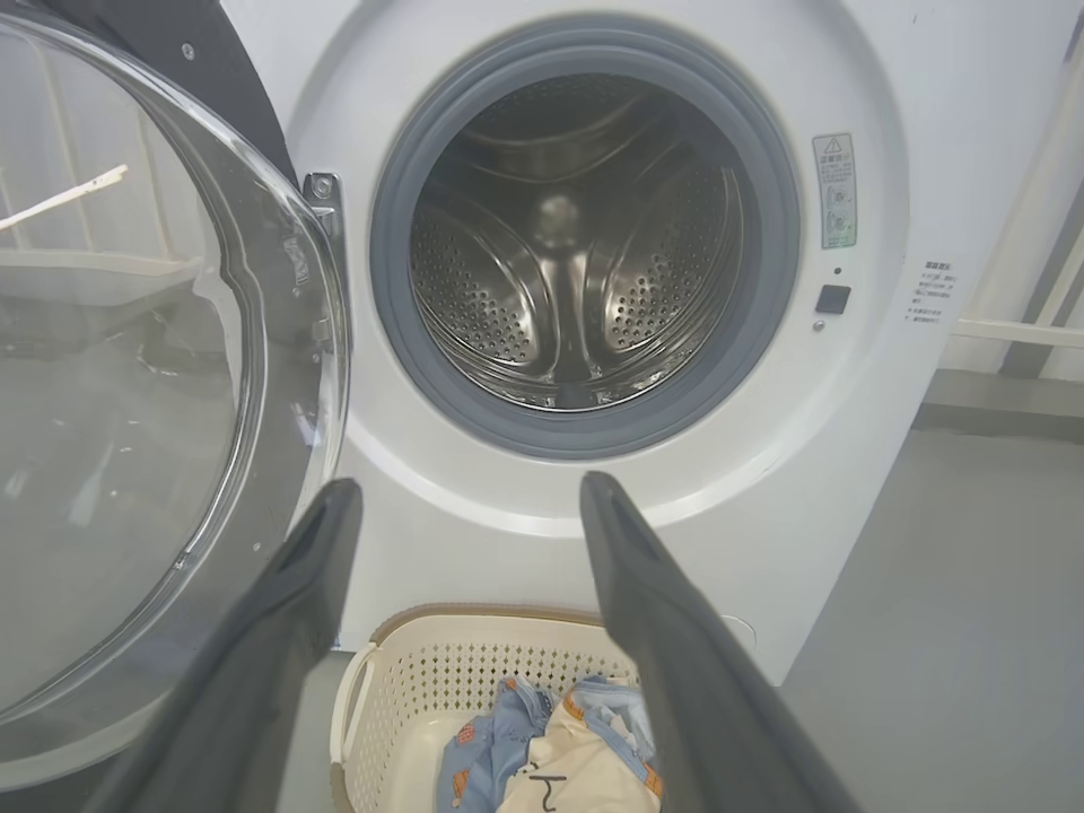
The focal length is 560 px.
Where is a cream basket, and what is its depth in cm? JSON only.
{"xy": [419, 700], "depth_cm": 55.3}
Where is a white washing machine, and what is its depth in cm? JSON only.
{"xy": [847, 473], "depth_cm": 47.0}
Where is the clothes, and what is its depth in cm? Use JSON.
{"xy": [554, 755], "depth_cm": 45.4}
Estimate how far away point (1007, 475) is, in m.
1.032
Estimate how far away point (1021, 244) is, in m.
1.146
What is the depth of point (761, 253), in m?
0.412
